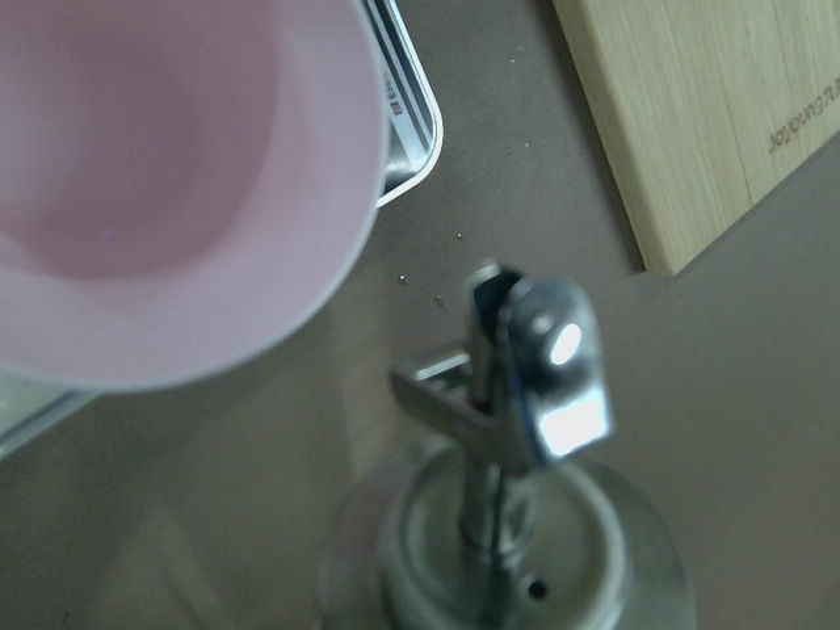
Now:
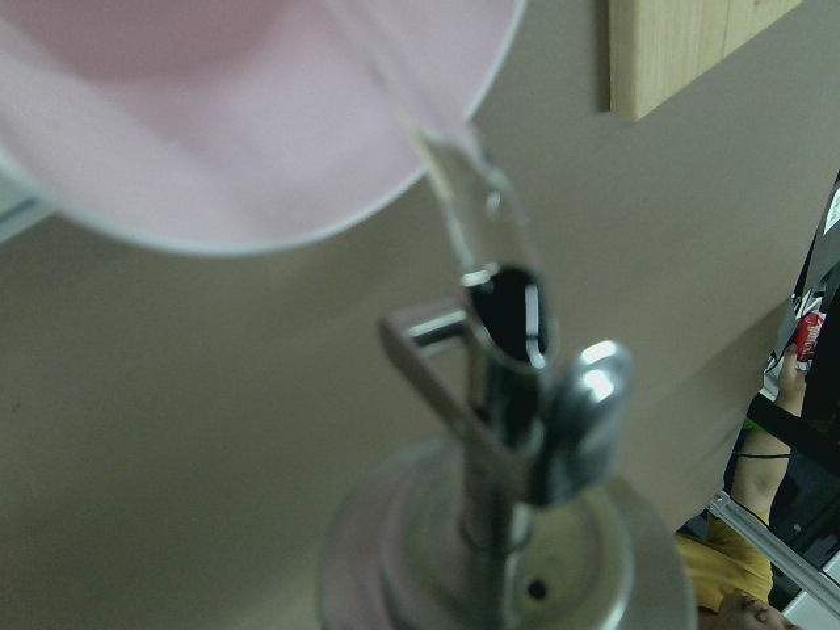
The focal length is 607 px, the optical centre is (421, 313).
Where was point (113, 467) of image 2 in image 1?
out of view
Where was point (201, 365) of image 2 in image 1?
[246, 567]
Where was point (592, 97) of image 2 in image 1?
[622, 260]
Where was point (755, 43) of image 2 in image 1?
[792, 189]
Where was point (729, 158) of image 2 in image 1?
[805, 302]
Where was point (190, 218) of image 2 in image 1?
[90, 365]
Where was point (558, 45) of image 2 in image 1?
[571, 218]
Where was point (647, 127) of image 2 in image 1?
[692, 281]
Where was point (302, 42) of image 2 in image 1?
[250, 226]
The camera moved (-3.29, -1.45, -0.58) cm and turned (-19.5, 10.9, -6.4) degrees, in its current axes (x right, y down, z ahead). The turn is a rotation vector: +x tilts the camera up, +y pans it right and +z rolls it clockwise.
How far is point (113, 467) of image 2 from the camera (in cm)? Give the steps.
Same point in image 1: out of view, so can't triangulate
Depth by eye ≈ 25.2 cm
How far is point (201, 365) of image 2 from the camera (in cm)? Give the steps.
Same point in image 1: (246, 567)
Lens distortion: small
With the camera's turn undone = (246, 567) rotated by (19.5, -10.9, 6.4) degrees = (114, 330)
Disparity in x = 114 − 201 = -87 px
Pixels from centre = 114 − 421 = -307 px
Depth = (focal length × move right − pixels from centre × move ahead) / disparity = (607 × (-3.29) − (-307) × (-0.58)) / (-87) = (-1997.03 − 178.06) / (-87) = -2175.09 / (-87) = 25.0 cm
